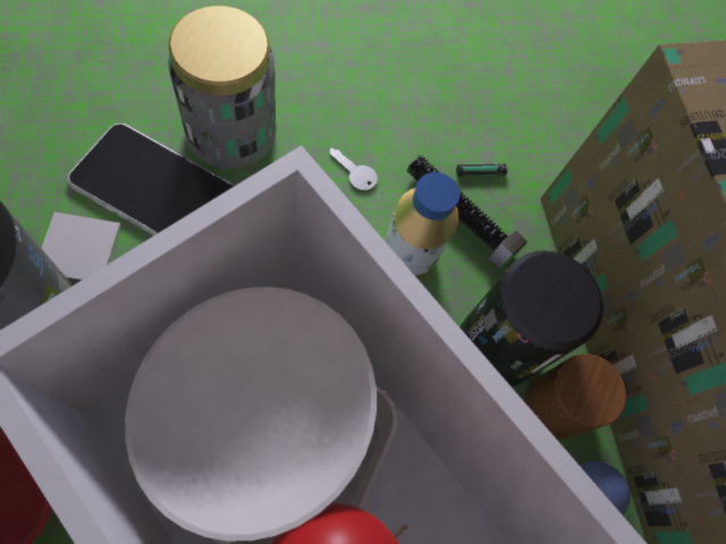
- depth of the point at column 52, row 270: 39.6 cm.
- the cylinder @ column 577, row 396 camera depth: 43.8 cm.
- the point at column 627, row 315 camera distance: 45.5 cm.
- the bolt @ column 478, row 221–the bottle @ column 424, row 222 distance: 10.0 cm.
